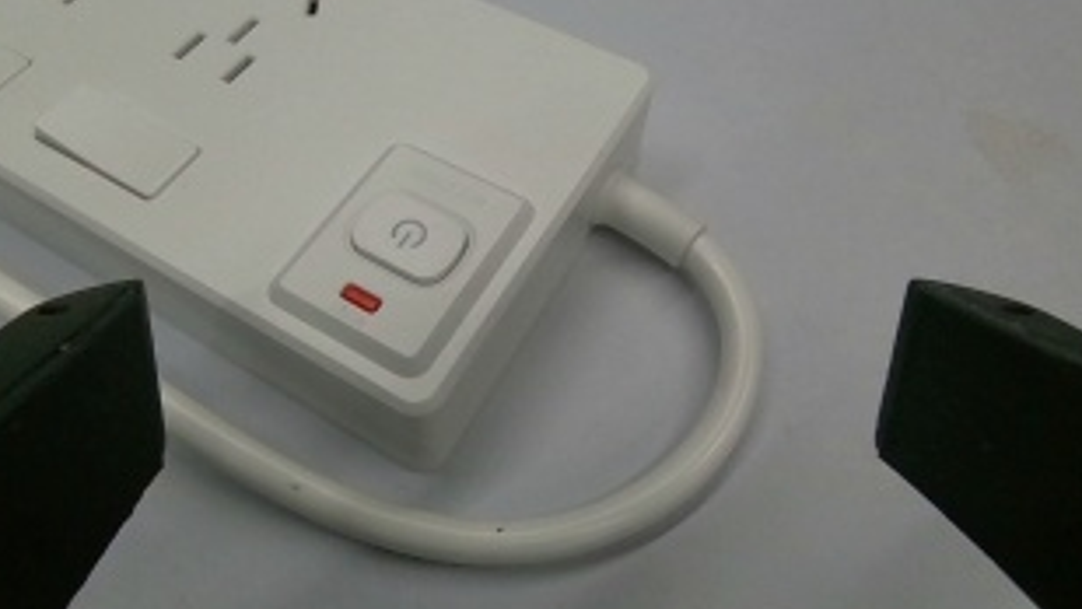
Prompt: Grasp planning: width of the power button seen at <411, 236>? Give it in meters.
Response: 0.018 meters.

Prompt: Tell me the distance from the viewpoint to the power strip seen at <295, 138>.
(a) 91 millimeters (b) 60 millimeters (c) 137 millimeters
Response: (c)

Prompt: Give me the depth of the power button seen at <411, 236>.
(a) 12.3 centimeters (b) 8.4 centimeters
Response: (a)

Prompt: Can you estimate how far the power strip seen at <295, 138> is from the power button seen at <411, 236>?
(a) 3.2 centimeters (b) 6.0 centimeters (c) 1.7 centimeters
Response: (a)

